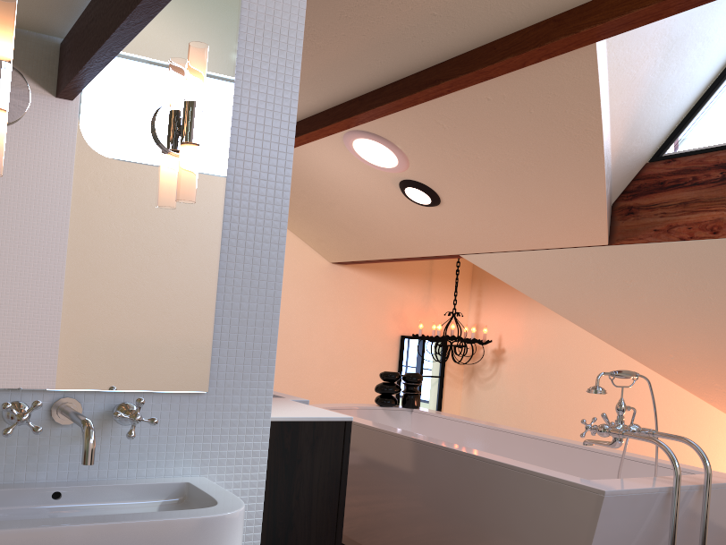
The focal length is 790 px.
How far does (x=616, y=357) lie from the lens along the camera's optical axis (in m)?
5.26

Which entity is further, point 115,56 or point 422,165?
point 422,165

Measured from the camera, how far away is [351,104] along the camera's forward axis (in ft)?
11.9

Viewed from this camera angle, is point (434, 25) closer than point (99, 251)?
No

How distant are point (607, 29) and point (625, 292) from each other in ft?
5.39

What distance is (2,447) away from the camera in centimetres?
153

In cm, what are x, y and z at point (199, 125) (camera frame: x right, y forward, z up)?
(-34, 166, 31)

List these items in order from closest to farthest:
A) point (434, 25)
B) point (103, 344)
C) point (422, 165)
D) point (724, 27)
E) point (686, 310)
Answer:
point (103, 344)
point (434, 25)
point (724, 27)
point (686, 310)
point (422, 165)

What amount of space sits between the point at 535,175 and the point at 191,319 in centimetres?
217

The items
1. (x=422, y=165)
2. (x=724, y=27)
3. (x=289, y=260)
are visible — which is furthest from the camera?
(x=289, y=260)

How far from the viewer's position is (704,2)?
2230mm

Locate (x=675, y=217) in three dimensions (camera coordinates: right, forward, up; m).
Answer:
(1.31, 3.42, 0.23)

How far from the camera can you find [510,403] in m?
6.05

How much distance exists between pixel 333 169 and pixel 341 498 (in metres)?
2.52

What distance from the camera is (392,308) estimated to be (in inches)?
244

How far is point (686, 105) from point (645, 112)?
0.23 m

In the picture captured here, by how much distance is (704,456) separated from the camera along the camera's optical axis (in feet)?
8.79

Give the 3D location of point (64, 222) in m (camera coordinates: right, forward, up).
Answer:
(-0.60, 1.59, 0.10)

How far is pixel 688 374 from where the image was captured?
378 cm

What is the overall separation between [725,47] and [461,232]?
156cm

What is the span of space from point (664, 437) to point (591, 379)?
265 cm

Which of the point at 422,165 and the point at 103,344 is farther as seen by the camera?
the point at 422,165

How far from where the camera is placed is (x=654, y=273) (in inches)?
141
